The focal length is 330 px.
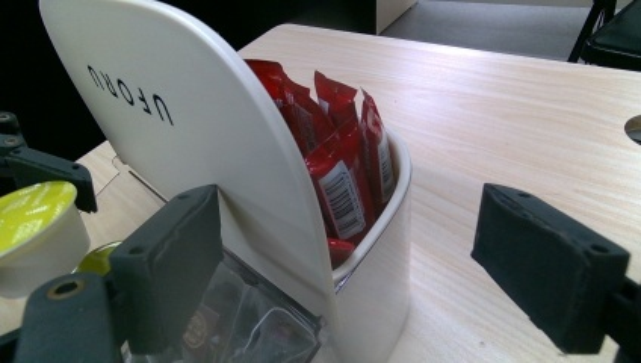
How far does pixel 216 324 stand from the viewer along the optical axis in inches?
5.27

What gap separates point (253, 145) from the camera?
73 mm

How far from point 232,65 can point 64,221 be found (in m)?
0.121

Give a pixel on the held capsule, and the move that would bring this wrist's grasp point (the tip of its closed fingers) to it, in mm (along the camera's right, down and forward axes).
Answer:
(35, 227), offset (-120, 9, 15)

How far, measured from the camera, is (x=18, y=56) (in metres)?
0.636

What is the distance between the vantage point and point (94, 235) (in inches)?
13.39

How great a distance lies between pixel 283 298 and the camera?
0.403ft

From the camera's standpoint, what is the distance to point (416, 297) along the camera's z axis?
0.225 meters

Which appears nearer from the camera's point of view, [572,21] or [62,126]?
[62,126]

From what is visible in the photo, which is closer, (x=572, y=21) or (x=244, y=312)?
(x=244, y=312)

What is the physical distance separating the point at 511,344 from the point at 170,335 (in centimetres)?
20.3

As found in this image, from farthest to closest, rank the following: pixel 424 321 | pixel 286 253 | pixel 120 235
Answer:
pixel 120 235, pixel 424 321, pixel 286 253

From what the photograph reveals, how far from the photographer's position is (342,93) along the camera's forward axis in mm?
128

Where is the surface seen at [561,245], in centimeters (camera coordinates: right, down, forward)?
(4.8, 1.3, 6.5)

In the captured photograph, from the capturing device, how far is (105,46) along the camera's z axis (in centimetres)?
9.7

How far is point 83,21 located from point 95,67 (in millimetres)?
20

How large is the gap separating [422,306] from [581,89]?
27.3cm

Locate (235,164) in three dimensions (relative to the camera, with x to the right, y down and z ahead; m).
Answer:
(-0.021, -0.005, 0.083)
